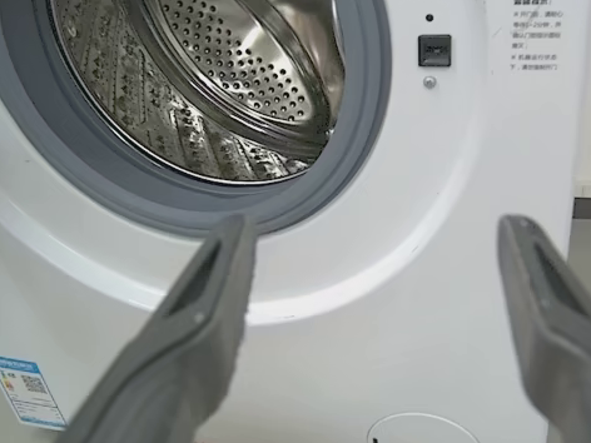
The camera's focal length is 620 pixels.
What is the Euclidean distance between the surface at (431, 252) and the surface at (222, 376)? I need it in millimeters. 399 mm
The surface at (431, 252) is how far from the camera? I need it in millimeters. 480 mm
How far does the camera sit from the surface at (68, 78)? I need it in millimeters. 603 mm
What's the camera's distance to the surface at (222, 376)? I need it in millimeters. 98 mm
Which object lies further away from the lens, the surface at (296, 404) or the surface at (19, 362)? the surface at (19, 362)
Quick one: the surface at (386, 354) or the surface at (465, 54), which is farther out from the camera? the surface at (386, 354)
Find the distance between the surface at (19, 362) and the surface at (386, 354). I need it in millimeters. 425 mm
